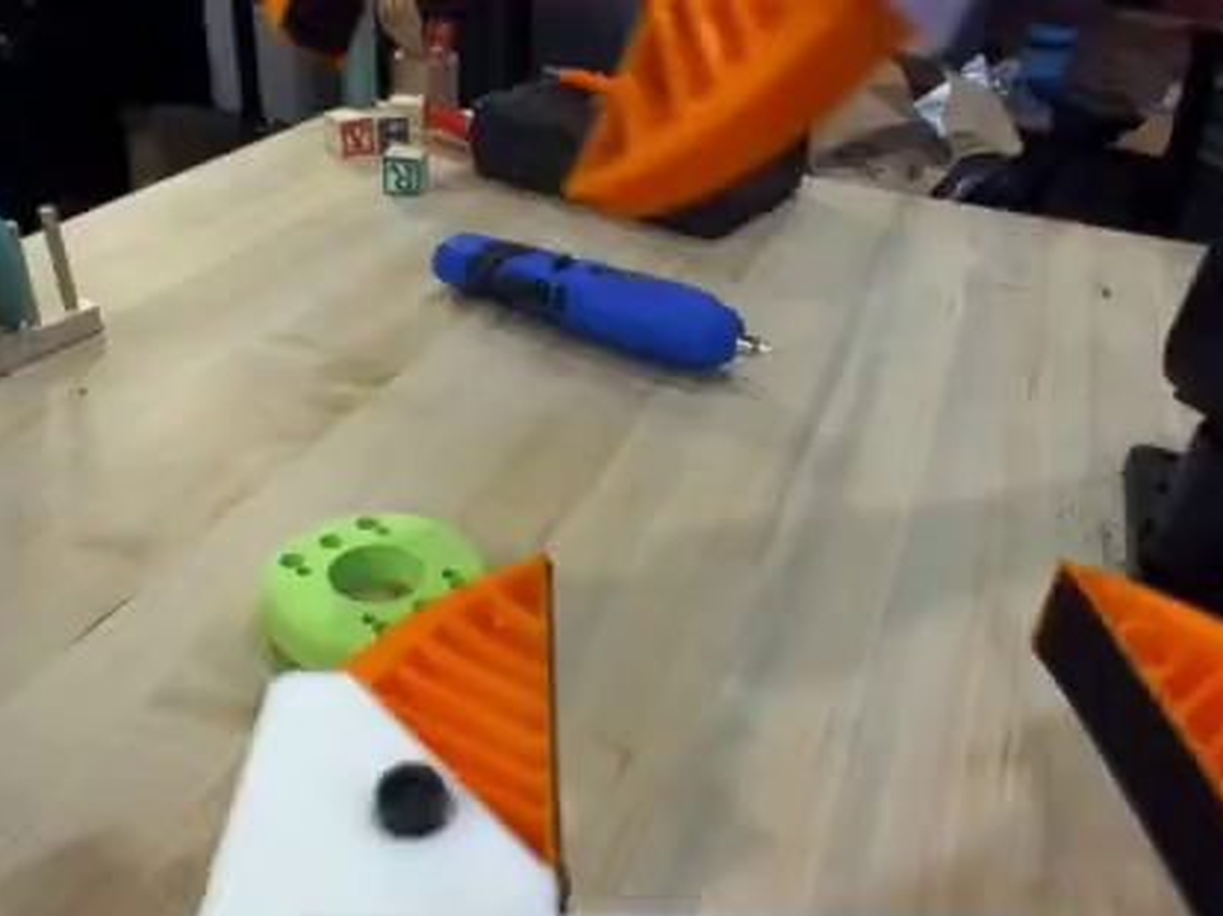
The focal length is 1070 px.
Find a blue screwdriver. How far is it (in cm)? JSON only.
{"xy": [640, 313], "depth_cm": 60.3}
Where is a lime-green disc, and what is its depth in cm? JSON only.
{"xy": [361, 572], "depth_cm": 43.3}
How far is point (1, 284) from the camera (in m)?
0.552
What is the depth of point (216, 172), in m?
0.862
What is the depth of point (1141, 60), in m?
1.852
